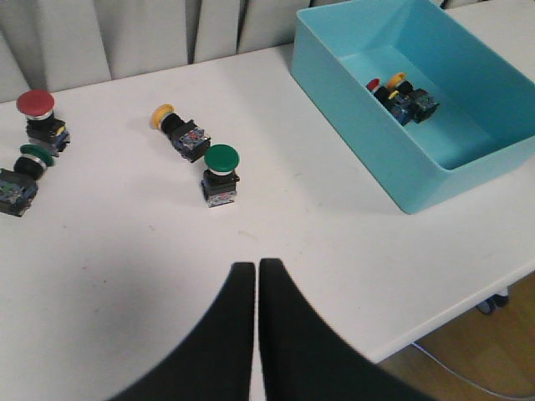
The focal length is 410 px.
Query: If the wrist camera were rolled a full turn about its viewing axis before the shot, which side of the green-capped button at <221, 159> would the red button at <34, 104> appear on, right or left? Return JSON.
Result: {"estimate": "left"}
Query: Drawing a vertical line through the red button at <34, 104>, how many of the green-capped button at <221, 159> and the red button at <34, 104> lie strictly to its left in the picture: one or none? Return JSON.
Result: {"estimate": "none"}
